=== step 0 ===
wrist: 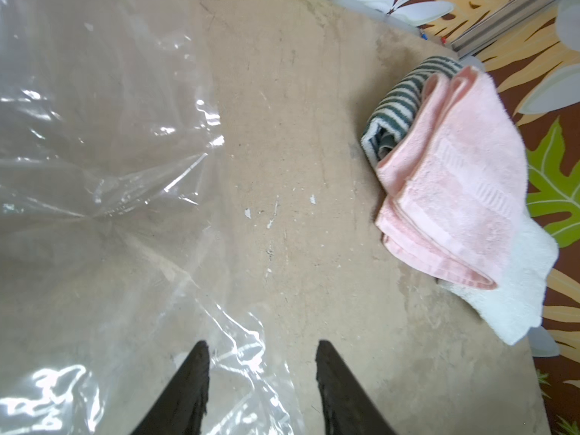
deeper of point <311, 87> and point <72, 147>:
point <311, 87>
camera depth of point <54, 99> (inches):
6
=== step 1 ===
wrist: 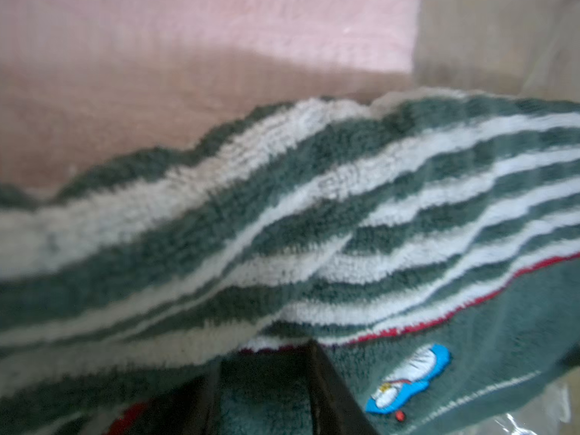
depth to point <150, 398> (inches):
3
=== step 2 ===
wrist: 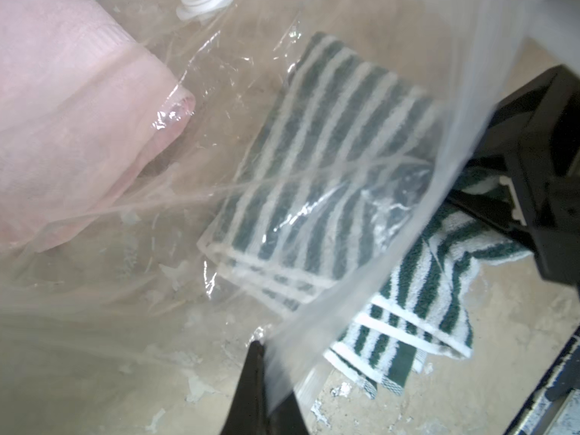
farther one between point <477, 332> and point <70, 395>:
point <477, 332>
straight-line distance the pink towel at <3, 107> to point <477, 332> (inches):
16
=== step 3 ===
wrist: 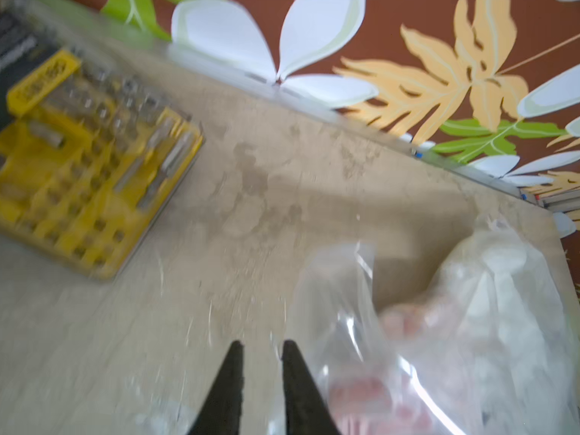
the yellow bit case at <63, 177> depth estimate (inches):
5
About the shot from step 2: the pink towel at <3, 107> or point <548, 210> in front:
point <548, 210>
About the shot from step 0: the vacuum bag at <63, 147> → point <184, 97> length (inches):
4
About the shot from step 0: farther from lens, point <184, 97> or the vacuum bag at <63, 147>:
point <184, 97>
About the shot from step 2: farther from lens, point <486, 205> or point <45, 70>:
point <45, 70>
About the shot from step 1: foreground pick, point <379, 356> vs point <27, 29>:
point <27, 29>
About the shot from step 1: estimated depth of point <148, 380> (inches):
3
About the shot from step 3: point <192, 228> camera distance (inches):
7
